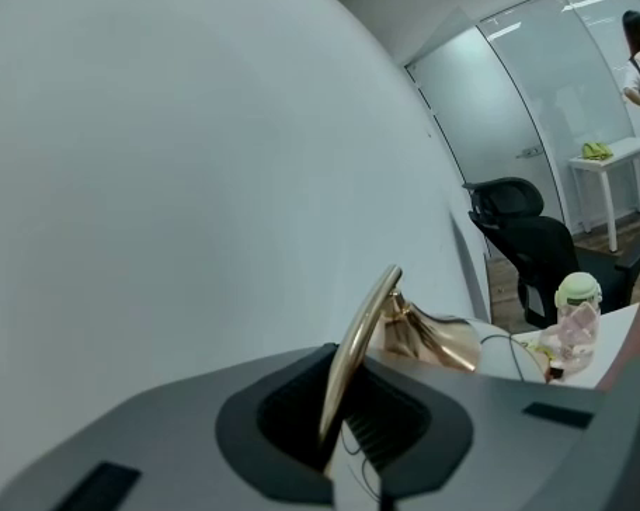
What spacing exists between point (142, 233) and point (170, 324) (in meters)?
0.057

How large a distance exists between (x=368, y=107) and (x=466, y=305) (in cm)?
68.3

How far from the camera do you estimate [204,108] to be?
15.3 centimetres

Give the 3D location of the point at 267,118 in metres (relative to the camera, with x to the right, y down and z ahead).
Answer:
(-0.060, -0.151, 0.205)

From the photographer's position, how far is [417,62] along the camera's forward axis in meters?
1.448

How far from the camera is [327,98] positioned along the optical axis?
31.5 cm

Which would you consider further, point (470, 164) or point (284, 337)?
point (470, 164)

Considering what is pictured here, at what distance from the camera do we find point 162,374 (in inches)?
3.82

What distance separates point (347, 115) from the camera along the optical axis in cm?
34.8

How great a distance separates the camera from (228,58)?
18.2 centimetres

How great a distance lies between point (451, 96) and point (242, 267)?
230.2 centimetres

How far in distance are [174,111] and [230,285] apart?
14.9 centimetres

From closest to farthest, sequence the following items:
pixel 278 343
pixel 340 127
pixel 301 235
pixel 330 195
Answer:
pixel 278 343 → pixel 301 235 → pixel 330 195 → pixel 340 127

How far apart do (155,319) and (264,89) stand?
0.266 m

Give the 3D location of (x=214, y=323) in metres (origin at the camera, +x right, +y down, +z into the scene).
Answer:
(-0.068, 0.044, 0.127)

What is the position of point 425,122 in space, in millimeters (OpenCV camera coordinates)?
(715, -897, 1176)

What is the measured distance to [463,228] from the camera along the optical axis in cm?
101.1

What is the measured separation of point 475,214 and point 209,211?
2.679ft

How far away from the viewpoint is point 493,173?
1.512 m

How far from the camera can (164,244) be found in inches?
4.61

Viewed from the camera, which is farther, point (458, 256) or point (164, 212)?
point (458, 256)

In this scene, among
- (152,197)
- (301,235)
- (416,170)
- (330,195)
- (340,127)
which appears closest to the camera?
(152,197)

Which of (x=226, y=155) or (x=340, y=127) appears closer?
(x=226, y=155)
